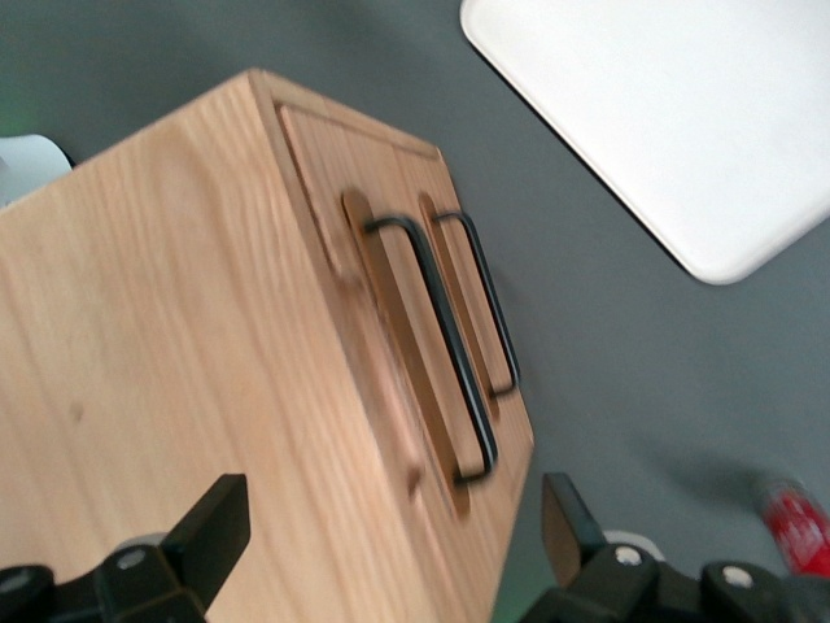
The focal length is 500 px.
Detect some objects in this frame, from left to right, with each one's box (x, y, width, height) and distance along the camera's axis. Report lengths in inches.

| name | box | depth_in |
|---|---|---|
| wooden cabinet | [0, 71, 532, 552] | 9.1 |
| white tray | [462, 0, 368, 284] | 18.1 |
| red soda can | [756, 478, 74, 100] | 17.6 |

